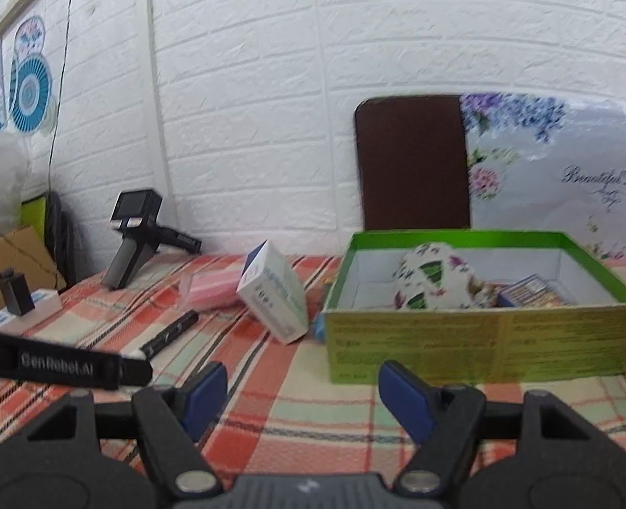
Looking through the camera, the pink packet at (x=209, y=289) is about 444 mm away.
For the black adapter at (x=18, y=299) versus the floral pillow at (x=432, y=279), the deeper object is the black adapter.
From the lens, the green open box at (x=482, y=343) is about 257 mm away.
Of the small printed pack at (x=533, y=292) and the white cap at (x=171, y=332), nearest the camera position is the small printed pack.
The scene depth at the surface at (x=154, y=408) is 77 mm.
The estimated depth of the surface at (x=406, y=293) from the camera is 345 mm.
Comparing how far the surface at (x=434, y=446) and the surface at (x=334, y=163) are from the camera, the nearer is the surface at (x=434, y=446).
The distance from the camera to the surface at (x=614, y=186) is 452 mm.
